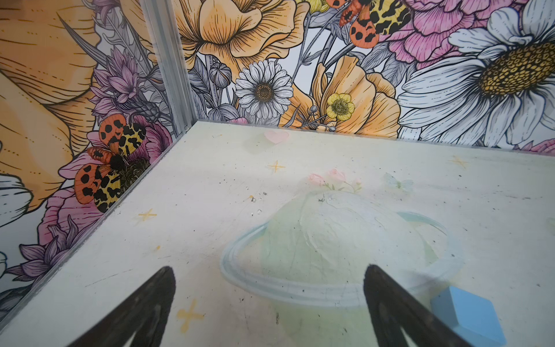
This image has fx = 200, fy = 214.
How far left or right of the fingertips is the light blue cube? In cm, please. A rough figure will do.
right by 16 cm
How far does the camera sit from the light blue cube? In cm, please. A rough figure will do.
15 cm
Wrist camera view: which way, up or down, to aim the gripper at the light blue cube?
down
